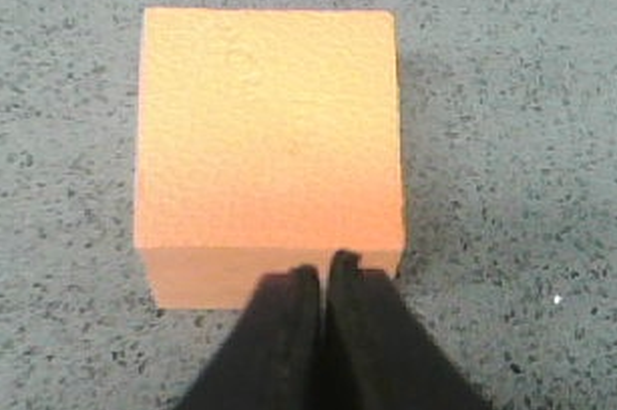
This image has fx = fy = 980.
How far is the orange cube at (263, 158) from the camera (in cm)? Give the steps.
True span ~ 5.9 cm
Endpoints: (135, 158), (400, 158)
Span in pixels = 400 - 135 = 265 px
Depth = focal length * true span / span in pixels = 980 * 5.9 / 265 = 21.8 cm
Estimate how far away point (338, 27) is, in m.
0.234
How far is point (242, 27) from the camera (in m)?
0.233
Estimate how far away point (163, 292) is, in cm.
24.6
